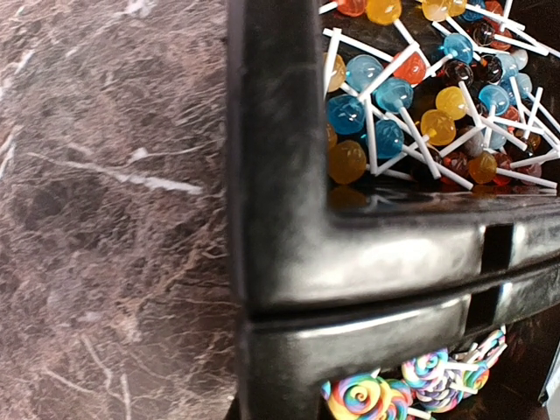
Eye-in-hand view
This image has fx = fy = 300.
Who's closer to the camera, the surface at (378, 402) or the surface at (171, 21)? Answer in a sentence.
Looking at the surface at (378, 402) and the surface at (171, 21), what sits nearer the lens is the surface at (378, 402).
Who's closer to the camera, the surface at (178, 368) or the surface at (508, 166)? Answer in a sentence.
Looking at the surface at (178, 368) and the surface at (508, 166), what sits nearer the lens is the surface at (508, 166).
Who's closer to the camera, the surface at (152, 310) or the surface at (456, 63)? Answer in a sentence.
Looking at the surface at (152, 310) and the surface at (456, 63), what sits nearer the lens is the surface at (456, 63).
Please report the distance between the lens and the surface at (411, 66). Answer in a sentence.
From the viewpoint of this photo, the surface at (411, 66) is 0.098 m away.
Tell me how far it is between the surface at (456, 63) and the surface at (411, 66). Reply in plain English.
Straight-line distance, the surface at (456, 63) to the surface at (411, 66): 0.025 m.
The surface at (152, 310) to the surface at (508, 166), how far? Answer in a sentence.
Measured in 3D, the distance from the surface at (152, 310) to the surface at (508, 166) is 0.198 m.
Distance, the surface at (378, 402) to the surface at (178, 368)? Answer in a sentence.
Going straight from the surface at (378, 402) to the surface at (178, 368) covers 0.113 m.
